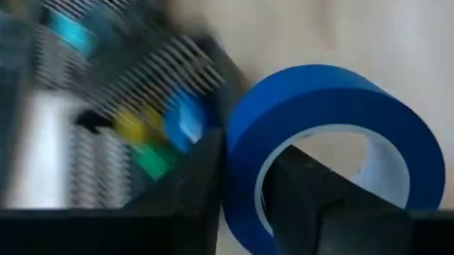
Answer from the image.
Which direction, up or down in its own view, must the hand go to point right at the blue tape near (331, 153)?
down
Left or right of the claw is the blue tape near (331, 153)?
right
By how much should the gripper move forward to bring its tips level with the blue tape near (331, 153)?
about 6.4 cm
